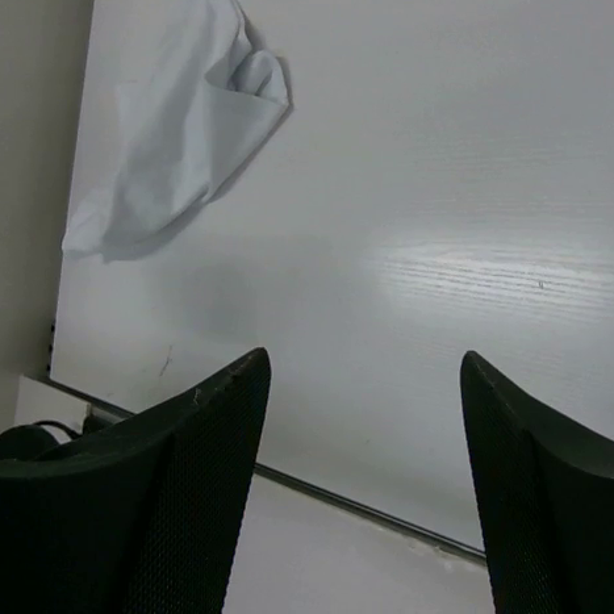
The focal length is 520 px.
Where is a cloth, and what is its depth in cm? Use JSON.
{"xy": [209, 101], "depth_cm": 53.9}
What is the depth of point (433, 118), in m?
0.410
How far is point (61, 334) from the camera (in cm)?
71.6
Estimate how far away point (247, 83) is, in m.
0.527
